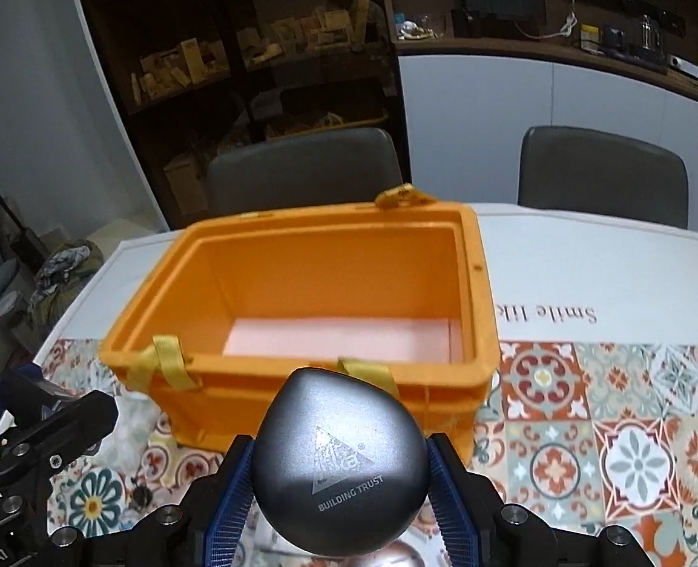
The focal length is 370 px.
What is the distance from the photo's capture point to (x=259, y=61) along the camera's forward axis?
904mm

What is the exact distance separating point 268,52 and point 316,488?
115.1 centimetres

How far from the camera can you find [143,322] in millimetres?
291

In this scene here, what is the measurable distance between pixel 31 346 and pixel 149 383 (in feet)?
5.869

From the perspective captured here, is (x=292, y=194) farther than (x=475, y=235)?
Yes

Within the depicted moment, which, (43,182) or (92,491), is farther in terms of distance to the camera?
(43,182)

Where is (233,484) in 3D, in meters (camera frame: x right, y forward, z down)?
(-0.029, 0.079, 0.048)

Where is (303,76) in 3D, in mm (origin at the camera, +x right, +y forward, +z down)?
(-166, 1285, -813)

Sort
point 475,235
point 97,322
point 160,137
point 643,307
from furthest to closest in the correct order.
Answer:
point 160,137
point 97,322
point 643,307
point 475,235

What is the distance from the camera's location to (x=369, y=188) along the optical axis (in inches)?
26.52

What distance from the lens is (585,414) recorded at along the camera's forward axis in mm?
294

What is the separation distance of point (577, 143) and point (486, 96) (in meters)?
0.361

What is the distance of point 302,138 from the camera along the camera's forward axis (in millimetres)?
670

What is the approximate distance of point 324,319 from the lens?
425 millimetres

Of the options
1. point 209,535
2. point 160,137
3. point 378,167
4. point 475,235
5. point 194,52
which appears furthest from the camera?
point 160,137

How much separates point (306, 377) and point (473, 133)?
94.3 centimetres

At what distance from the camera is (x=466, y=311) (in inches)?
9.44

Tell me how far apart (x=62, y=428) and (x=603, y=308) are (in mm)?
517

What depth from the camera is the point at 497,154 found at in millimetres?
907

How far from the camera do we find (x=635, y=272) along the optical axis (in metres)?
0.434

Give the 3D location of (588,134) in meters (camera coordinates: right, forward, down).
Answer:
(0.417, 0.527, -0.284)

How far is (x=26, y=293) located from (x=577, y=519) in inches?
85.89

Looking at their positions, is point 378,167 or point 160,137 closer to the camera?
point 378,167
